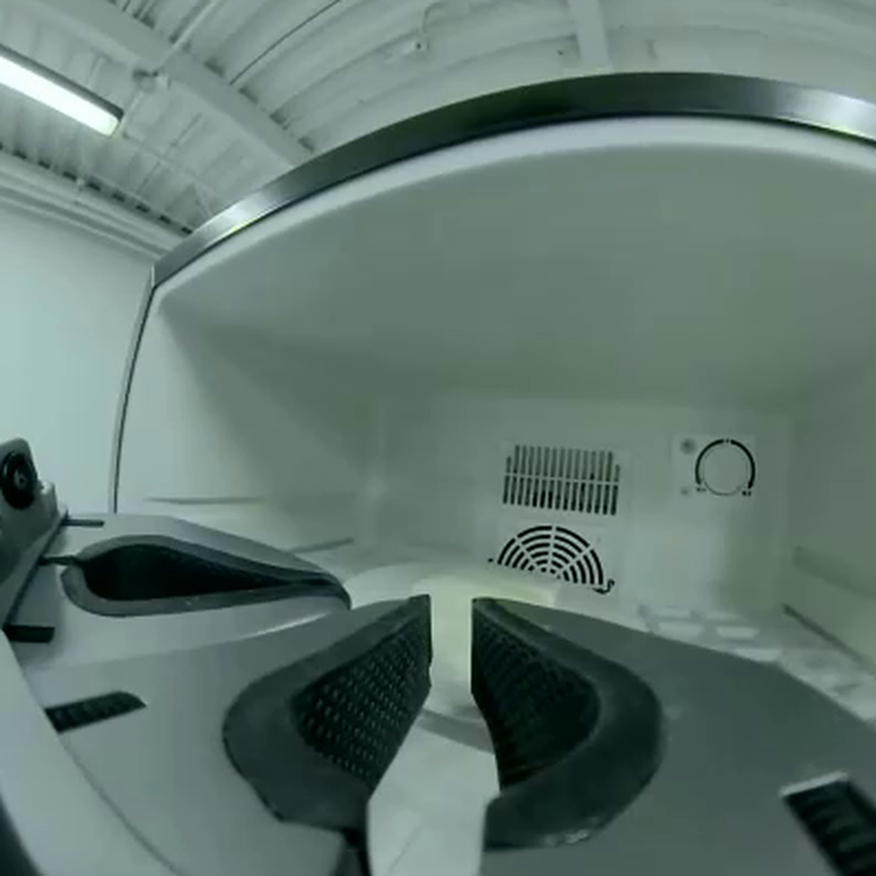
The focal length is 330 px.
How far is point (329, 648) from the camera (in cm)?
6.7
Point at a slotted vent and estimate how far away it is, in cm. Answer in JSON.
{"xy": [546, 478], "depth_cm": 26.2}
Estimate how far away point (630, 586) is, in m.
0.22
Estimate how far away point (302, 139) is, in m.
2.64
